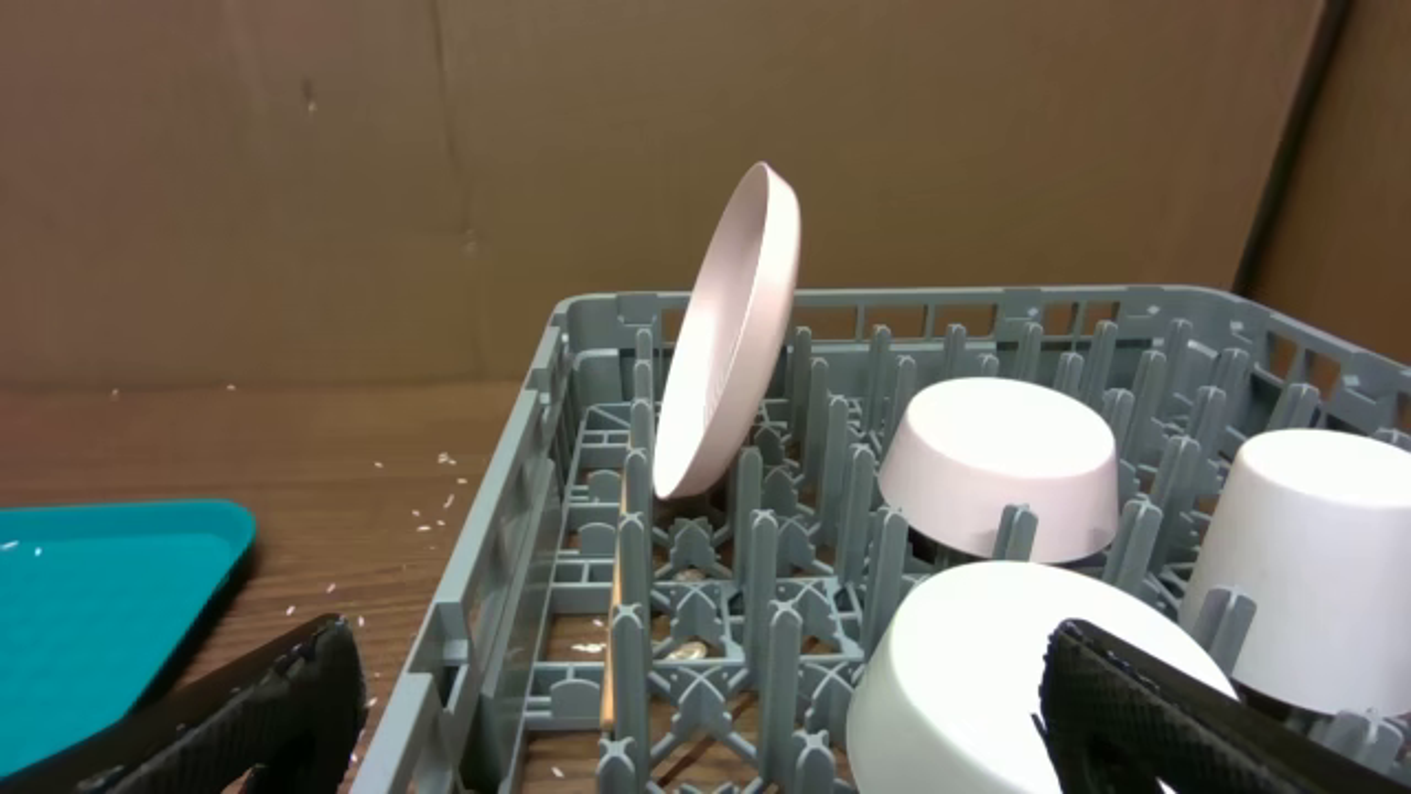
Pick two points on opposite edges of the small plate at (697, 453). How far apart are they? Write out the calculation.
Actual size ~ 15.5 cm
Edges: (684, 495), (778, 178)
Apparent size = sqrt((778 - 684)**2 + (495 - 178)**2) = 331 px
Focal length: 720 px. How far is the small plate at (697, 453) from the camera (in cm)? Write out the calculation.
Depth = focal length * actual size / apparent size = 720 * 15.5 / 331 = 33.7 cm
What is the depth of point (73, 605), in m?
0.37
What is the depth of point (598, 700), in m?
0.29
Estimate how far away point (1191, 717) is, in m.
0.07
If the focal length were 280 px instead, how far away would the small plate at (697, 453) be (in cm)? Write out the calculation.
Depth = focal length * actual size / apparent size = 280 * 15.5 / 331 = 13.1 cm
